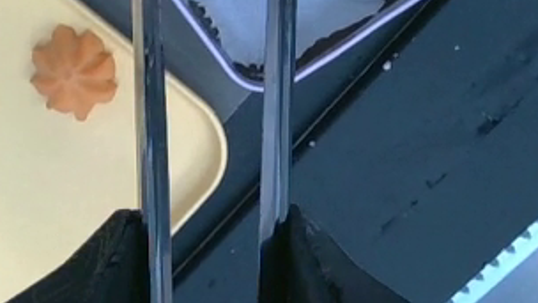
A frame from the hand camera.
Operator: I need the image direction: is the yellow plastic tray @ (x=9, y=181) up or down from the orange flower cookie @ (x=76, y=69) in this shot?
Robot: down
Operator: Move the orange flower cookie @ (x=76, y=69), not the camera: which way, horizontally, gets it centred in the image?
Robot: right
Operator: Considering the gripper fingers open to 2 centimeters, is the orange flower cookie @ (x=76, y=69) too wide to fit between them? Return a boolean.
Robot: true
Operator: Which horizontal direction should the yellow plastic tray @ (x=9, y=181) be moved so that it is in the centre of the image, not off to one side?
Robot: right
